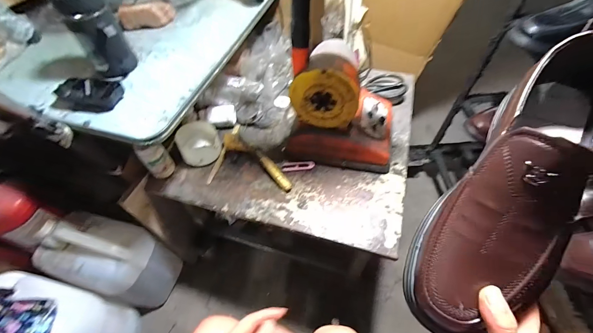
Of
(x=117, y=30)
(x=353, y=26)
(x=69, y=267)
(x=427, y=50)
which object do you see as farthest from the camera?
(x=427, y=50)

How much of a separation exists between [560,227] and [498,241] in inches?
1.83

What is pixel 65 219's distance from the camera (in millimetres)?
648

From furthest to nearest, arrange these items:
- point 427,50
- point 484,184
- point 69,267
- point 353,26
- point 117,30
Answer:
point 427,50
point 353,26
point 69,267
point 117,30
point 484,184

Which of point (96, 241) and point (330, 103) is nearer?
point (330, 103)

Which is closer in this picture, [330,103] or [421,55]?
[330,103]

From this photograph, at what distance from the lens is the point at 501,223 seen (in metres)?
0.218

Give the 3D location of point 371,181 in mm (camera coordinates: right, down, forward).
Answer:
(161, 32, 588)

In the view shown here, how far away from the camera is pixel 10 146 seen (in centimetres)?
56.0

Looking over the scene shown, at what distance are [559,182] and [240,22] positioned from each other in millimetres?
668

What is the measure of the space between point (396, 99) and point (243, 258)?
64.6cm

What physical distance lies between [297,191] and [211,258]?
1.403ft

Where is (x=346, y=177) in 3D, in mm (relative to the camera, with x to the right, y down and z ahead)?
(110, 24, 597)

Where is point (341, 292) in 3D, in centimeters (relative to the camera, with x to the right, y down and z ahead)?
(12.3, 34.4, 74.4)

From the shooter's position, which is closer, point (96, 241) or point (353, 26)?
point (96, 241)

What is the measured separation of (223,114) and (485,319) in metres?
0.629

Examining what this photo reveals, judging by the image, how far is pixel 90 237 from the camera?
621 mm

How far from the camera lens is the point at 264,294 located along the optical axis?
808 mm

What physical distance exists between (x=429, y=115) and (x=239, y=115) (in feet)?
2.627

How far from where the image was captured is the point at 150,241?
0.680 meters

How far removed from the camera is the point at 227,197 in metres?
0.578

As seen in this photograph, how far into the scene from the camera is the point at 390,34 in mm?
887

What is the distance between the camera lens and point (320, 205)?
0.562m
